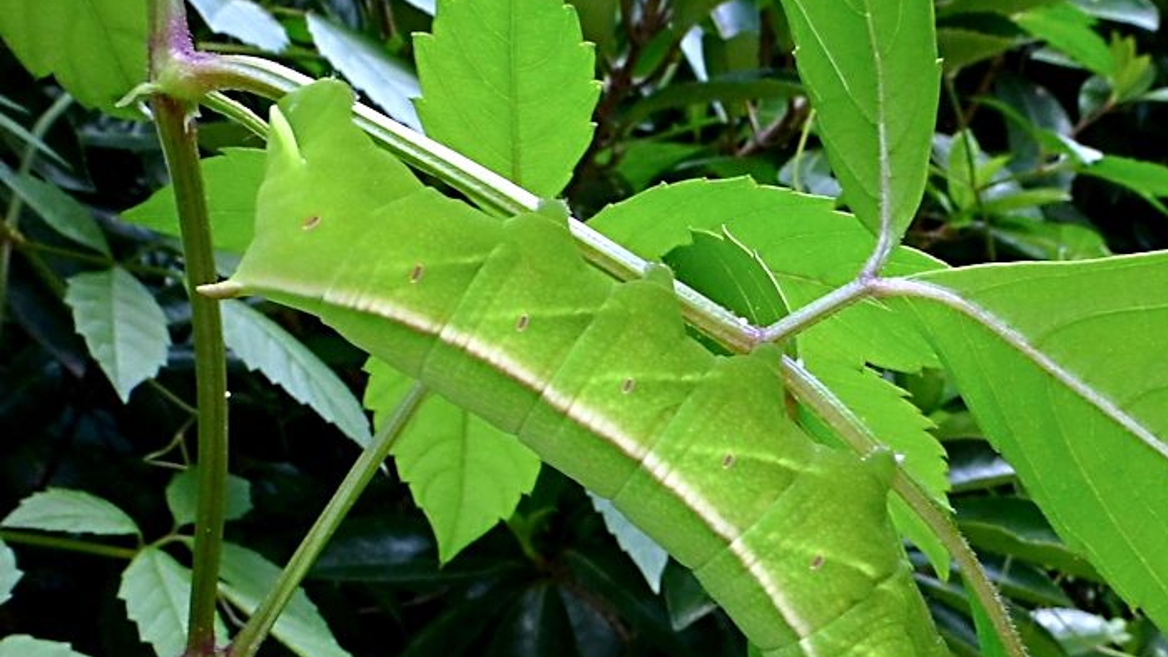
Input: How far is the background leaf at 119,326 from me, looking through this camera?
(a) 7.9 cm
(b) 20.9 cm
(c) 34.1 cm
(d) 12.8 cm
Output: (b)
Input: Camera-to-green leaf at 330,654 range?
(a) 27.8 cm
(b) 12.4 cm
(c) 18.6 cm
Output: (c)
